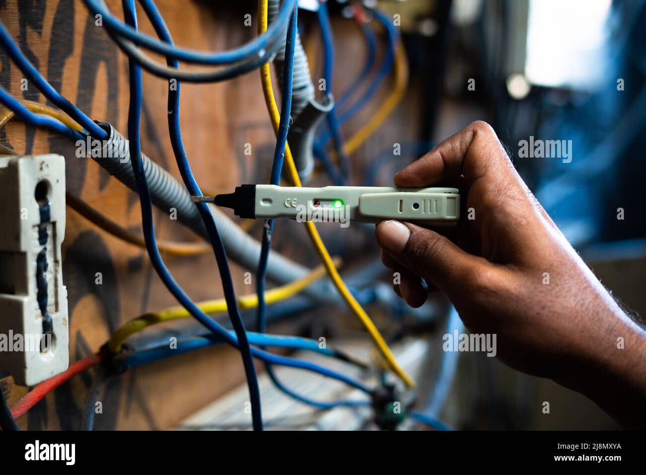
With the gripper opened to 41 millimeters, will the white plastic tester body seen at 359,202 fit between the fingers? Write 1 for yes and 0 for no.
1

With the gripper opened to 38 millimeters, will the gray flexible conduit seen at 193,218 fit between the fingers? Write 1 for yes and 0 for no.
1

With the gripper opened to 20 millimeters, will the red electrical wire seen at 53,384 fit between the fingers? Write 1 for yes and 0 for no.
1

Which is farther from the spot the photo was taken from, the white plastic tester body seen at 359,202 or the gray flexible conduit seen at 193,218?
My answer is the gray flexible conduit.

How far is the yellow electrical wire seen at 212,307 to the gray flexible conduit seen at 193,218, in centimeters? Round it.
Roughly 6 centimeters.

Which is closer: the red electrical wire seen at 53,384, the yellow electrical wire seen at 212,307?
The red electrical wire is nearer the lens.

